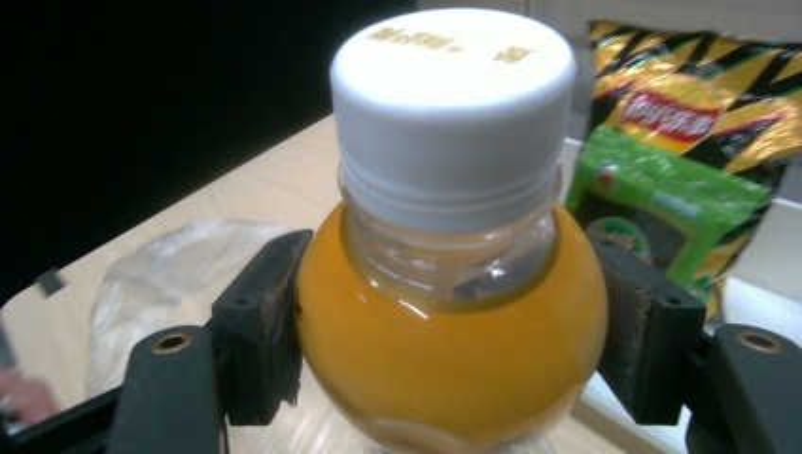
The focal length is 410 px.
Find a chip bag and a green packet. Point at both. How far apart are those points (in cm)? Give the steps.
Chip bag: pixel (695, 137), depth ≈ 27.1 cm
Green packet: pixel (653, 201), depth ≈ 27.6 cm
Offset in the image plane ≈ 4.9 cm
Depth offset = 27.6 - 27.1 = 0.5 cm
Distance = √(offset in the image plane² + depth offset²) = √(4.9² + 0.5²) = 4.9 cm
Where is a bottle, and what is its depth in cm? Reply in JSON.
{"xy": [453, 303], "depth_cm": 6.3}
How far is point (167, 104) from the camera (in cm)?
108.8
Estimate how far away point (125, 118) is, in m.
1.022
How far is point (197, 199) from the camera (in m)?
0.557
